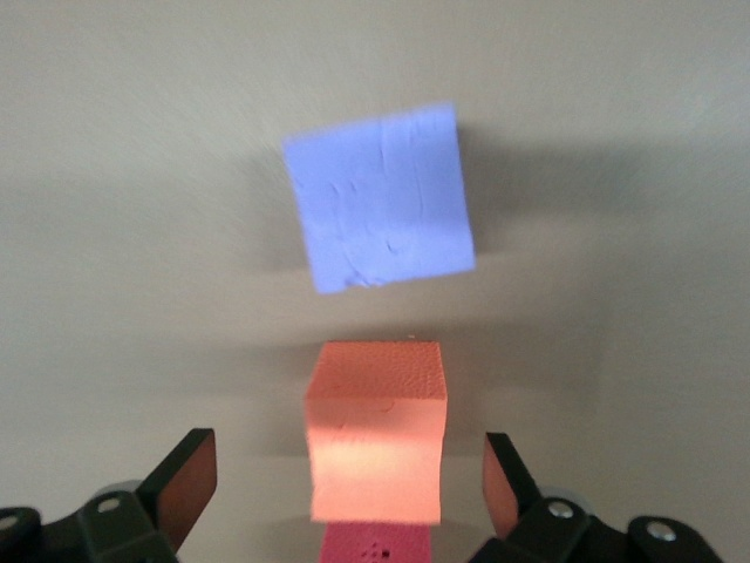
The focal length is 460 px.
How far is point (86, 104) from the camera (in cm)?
21.2
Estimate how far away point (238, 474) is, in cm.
26.6
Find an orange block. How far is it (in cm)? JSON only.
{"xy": [376, 399], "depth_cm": 18.4}
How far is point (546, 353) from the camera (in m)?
0.234
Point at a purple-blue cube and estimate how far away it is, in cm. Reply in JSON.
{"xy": [379, 182], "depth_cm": 15.9}
